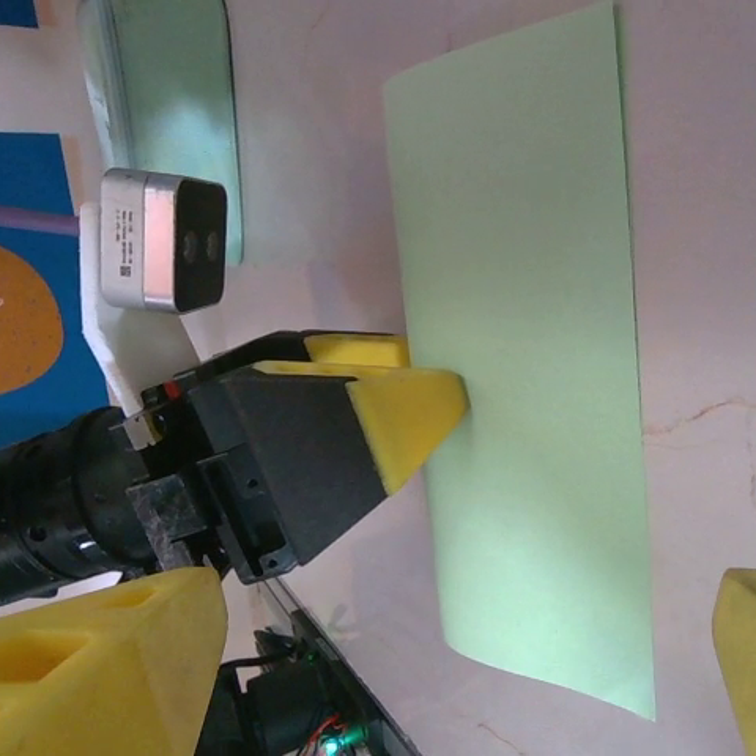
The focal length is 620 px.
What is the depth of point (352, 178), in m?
0.309
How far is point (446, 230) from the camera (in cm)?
23.7
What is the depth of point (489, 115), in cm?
20.1
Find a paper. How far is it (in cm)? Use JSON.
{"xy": [504, 129], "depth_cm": 19.6}
